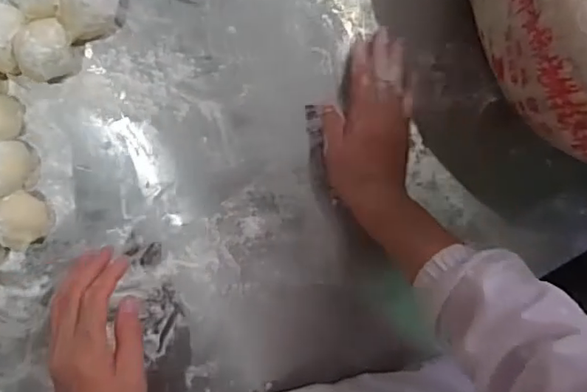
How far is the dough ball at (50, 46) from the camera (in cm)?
50.4
